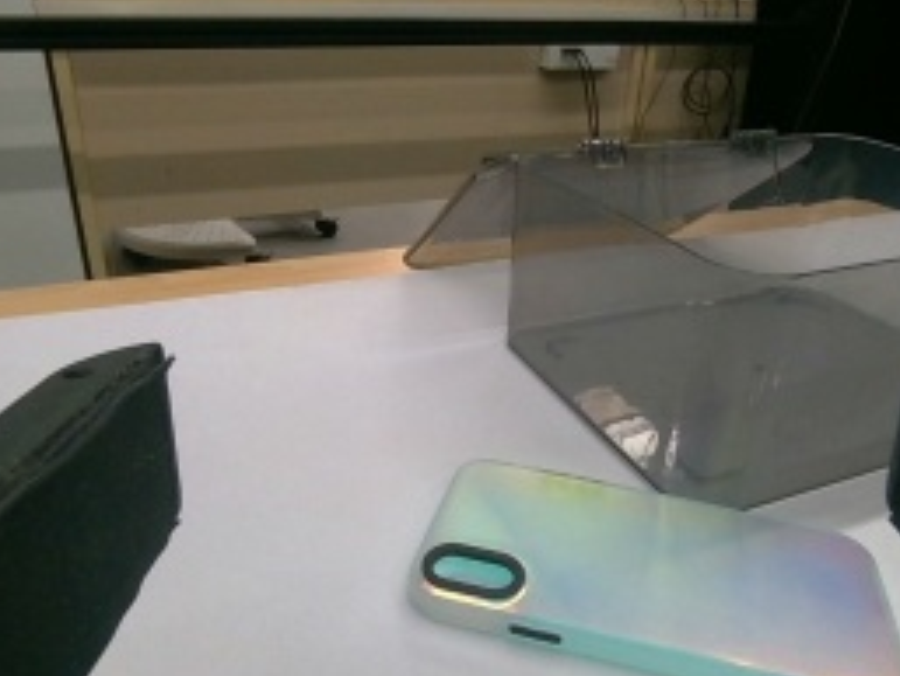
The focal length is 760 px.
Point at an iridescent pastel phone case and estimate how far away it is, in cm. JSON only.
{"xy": [723, 597], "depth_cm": 24.0}
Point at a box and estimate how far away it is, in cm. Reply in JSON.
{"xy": [852, 274], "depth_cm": 24.9}
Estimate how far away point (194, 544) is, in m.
0.260
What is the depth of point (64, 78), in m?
1.258
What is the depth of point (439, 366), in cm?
38.1
